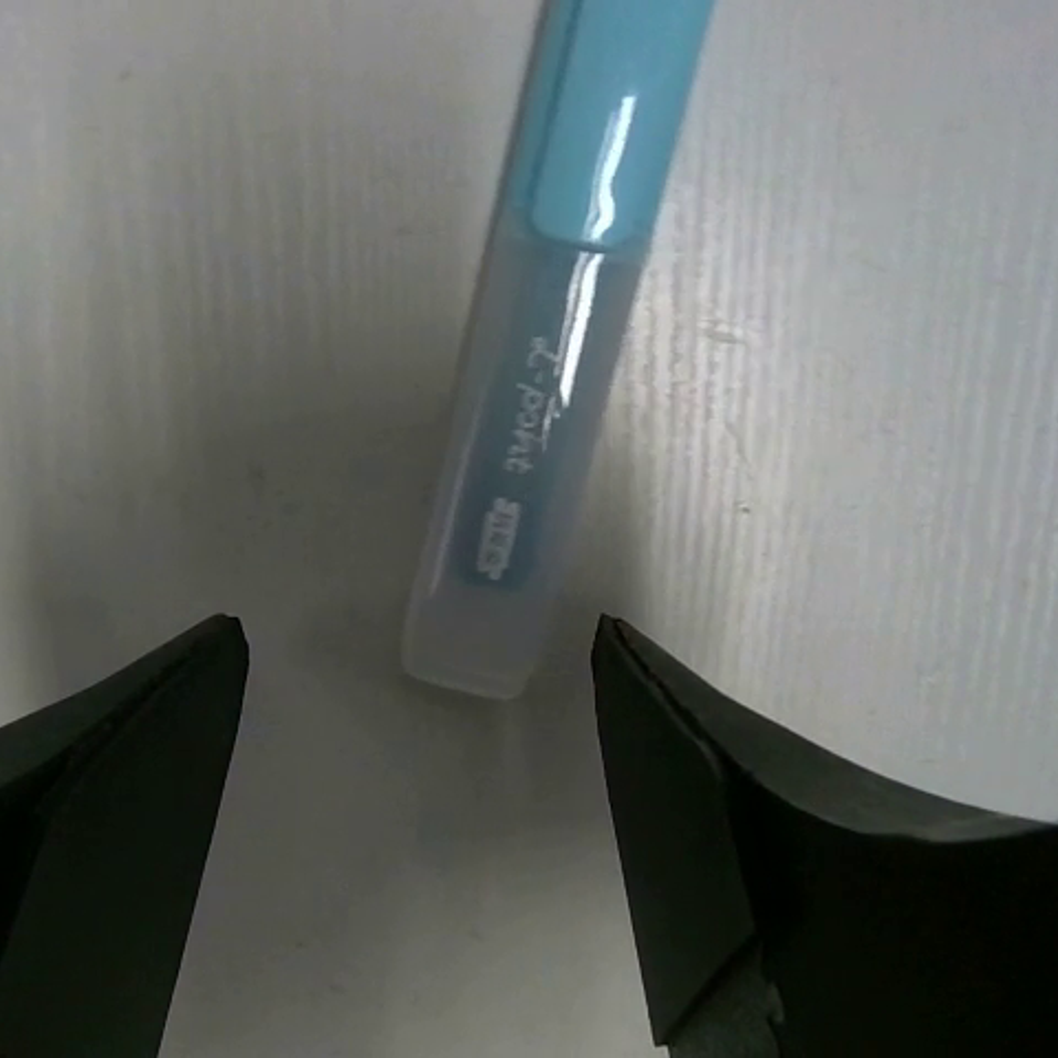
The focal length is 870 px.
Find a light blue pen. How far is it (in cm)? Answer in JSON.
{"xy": [613, 65], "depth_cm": 12.0}
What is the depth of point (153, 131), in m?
0.141
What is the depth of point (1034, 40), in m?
0.131
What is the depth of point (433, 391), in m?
0.147
